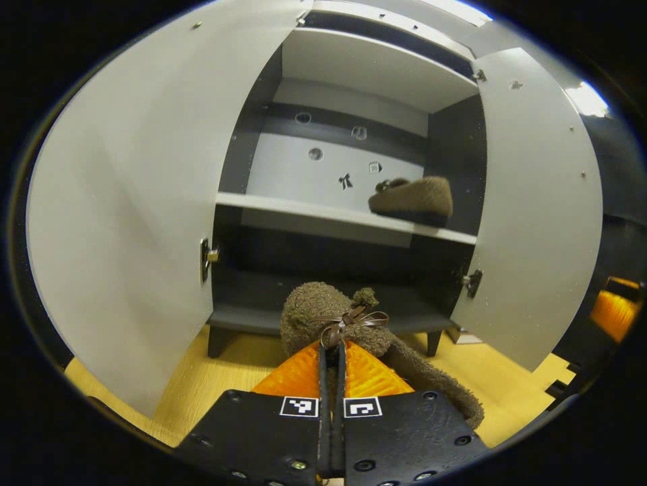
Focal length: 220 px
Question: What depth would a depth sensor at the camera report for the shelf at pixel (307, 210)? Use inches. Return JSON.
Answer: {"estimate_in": 11.0}

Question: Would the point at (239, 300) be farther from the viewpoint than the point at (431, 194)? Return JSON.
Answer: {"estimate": true}

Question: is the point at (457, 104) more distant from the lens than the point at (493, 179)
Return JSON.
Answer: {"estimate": true}

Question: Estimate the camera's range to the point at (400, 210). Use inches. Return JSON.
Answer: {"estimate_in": 12.8}

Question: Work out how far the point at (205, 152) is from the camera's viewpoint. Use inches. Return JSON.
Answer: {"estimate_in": 7.3}

